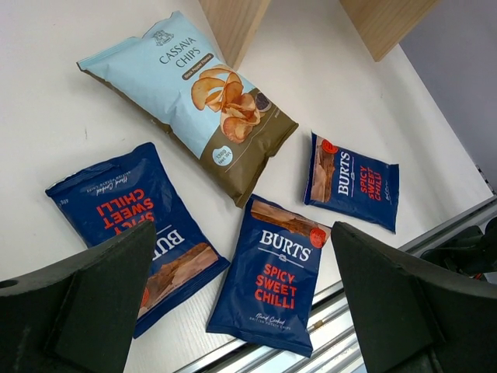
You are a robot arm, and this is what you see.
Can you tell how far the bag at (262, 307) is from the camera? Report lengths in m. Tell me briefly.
Depth: 0.373 m.

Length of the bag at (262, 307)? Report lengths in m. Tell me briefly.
Maybe 0.176 m.

